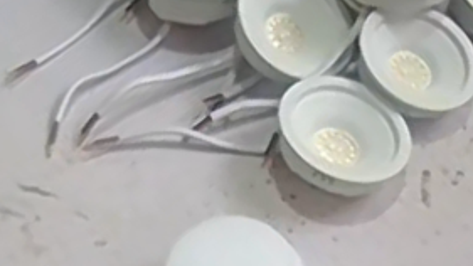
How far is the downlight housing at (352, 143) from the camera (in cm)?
50.7
